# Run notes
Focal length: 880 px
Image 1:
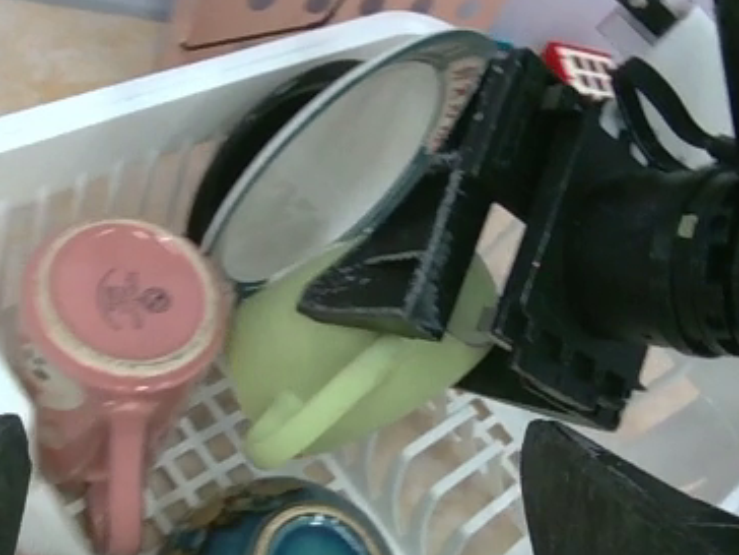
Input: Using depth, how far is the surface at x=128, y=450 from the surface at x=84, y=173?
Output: Close to 127 mm.
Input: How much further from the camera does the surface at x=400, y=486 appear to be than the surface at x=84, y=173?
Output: 78 mm, approximately.
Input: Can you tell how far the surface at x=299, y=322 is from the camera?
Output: 351 mm, roughly.
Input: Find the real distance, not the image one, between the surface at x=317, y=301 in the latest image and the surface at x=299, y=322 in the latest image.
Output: 16 mm or so.
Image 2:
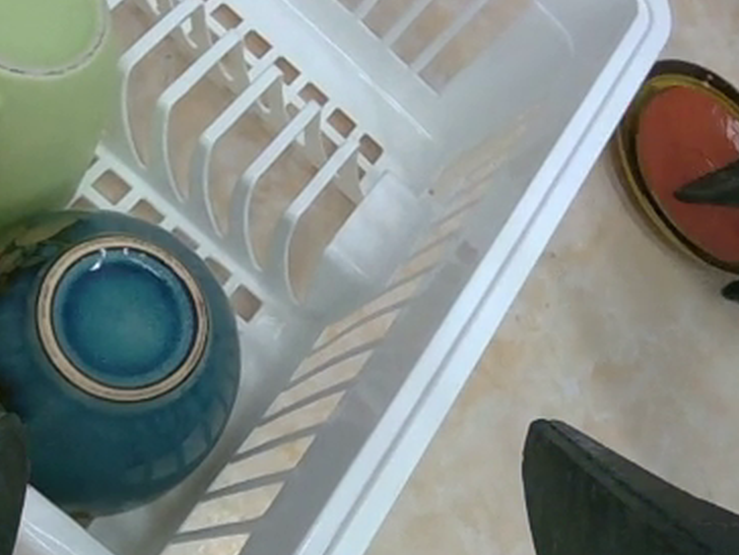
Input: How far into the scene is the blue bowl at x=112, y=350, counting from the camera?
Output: 292 mm, roughly.
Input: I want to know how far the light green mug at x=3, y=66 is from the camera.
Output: Depth: 270 mm.
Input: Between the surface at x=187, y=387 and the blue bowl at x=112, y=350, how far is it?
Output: About 29 mm, straight-line.
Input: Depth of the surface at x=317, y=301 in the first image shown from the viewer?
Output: That's 340 mm.
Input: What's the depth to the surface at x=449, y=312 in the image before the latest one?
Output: The depth is 295 mm.
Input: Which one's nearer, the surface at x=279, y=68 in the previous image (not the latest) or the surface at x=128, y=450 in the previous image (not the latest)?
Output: The surface at x=128, y=450 in the previous image (not the latest) is the nearer one.
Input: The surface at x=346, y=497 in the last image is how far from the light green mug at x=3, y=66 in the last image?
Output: It comes to 170 mm.
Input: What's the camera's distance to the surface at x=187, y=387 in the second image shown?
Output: Roughly 301 mm from the viewpoint.
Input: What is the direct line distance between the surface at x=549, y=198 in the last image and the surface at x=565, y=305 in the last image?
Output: Around 204 mm.
